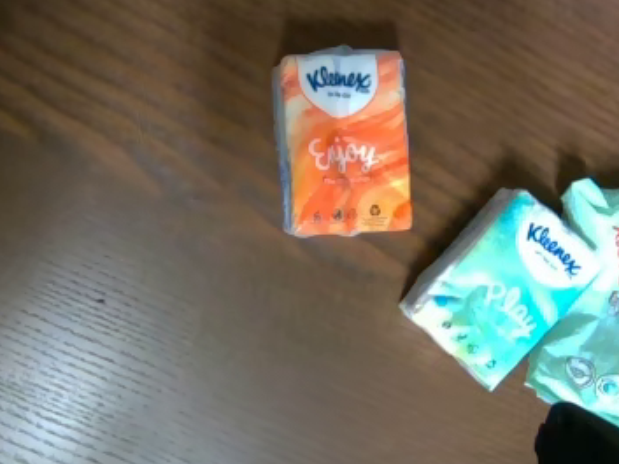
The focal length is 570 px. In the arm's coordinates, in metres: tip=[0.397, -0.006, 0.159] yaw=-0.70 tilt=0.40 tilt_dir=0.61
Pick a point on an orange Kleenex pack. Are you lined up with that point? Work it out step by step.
Orange Kleenex pack: pixel (341, 84)
Spot straight below the gripper: (210, 285)
Gap right in the image ≈ 0.052 m
Gap up in the image ≈ 0.086 m
Image right, in the arm's axes = (cos(yaw), sin(yaw)) = (cos(-0.70), sin(-0.70)) = (0.765, -0.644)
Image up, in the arm's axes = (-sin(yaw), cos(yaw)) = (0.644, 0.765)
Move = gap right × image right + gap up × image up = 0.052 × (0.765, -0.644) + 0.086 × (0.644, 0.765) = (0.095, 0.032) m
Goal = tip + move = (0.397, -0.006) + (0.095, 0.032) = (0.492, 0.026) m
Length of the move = √(0.095² + 0.032²) = 0.100 m
Lined up (within 0.02 m)? 0.100 ≥ 0.02, so no
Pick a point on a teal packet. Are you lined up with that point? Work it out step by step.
Teal packet: pixel (516, 268)
Spot straight below the gripper: (210, 285)
Gap right in the image ≈ 0.127 m
Gap up in the image ≈ 0.011 m
Image right, in the arm's axes = (cos(yaw), sin(yaw)) = (cos(-0.70), sin(-0.70)) = (0.765, -0.644)
Image up, in the arm's axes = (-sin(yaw), cos(yaw)) = (0.644, 0.765)
Move = gap right × image right + gap up × image up = 0.127 × (0.765, -0.644) + 0.011 × (0.644, 0.765) = (0.104, -0.073) m
Goal = tip + move = (0.397, -0.006) + (0.104, -0.073) = (0.501, -0.079) m
Length of the move = √(0.104² + (-0.073)²) = 0.127 m
Lined up (within 0.02 m)? 0.127 ≥ 0.02, so no
